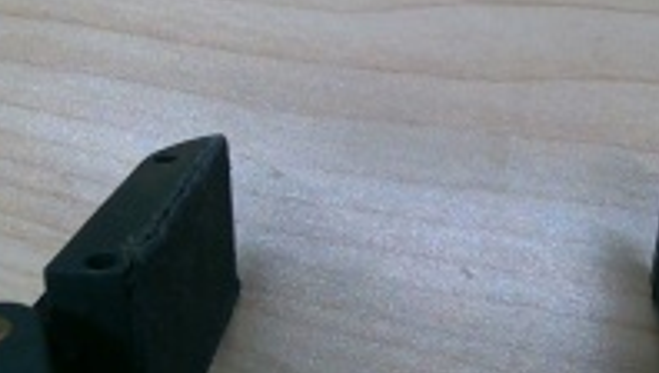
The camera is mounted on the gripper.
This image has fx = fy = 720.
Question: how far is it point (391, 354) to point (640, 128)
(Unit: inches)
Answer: 2.3 inches.

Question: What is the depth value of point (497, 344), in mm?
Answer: 110 millimetres.

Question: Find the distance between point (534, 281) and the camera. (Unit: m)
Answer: 0.113 metres.

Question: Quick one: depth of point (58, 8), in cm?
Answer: 14.1 centimetres.

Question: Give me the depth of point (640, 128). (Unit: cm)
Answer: 12.2 centimetres.

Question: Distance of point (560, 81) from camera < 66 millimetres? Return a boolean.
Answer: False

